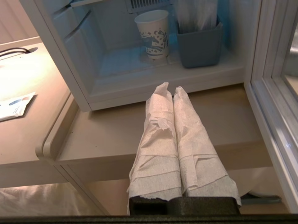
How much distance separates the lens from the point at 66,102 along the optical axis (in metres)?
0.478

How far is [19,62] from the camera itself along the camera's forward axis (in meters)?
0.822

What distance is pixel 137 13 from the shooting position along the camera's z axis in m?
0.511

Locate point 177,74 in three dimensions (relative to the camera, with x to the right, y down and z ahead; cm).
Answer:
(5.9, -7.6, 41.5)

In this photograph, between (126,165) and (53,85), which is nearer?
(126,165)

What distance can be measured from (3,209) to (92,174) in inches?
25.04

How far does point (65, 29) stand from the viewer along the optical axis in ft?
1.200

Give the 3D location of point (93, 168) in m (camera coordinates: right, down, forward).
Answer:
(-0.110, 0.110, 0.399)

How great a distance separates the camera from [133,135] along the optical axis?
391mm

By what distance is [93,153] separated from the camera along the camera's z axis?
380 millimetres

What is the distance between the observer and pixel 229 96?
41.2 centimetres

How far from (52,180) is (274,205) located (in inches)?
28.17

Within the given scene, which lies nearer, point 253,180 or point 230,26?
point 230,26

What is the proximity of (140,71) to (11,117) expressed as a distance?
13.85 inches

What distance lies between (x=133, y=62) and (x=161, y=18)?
0.123m

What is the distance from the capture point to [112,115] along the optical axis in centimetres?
44.4

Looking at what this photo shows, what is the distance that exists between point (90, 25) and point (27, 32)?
659 mm

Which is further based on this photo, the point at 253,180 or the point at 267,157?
the point at 253,180

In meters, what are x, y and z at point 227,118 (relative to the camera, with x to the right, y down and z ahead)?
(0.146, 0.012, 0.373)

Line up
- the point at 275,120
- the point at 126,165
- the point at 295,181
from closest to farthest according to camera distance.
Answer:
the point at 295,181, the point at 275,120, the point at 126,165

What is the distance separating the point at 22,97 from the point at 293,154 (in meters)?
0.640

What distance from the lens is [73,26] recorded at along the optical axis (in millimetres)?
390

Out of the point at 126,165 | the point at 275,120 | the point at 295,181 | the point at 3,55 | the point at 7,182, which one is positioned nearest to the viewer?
the point at 295,181
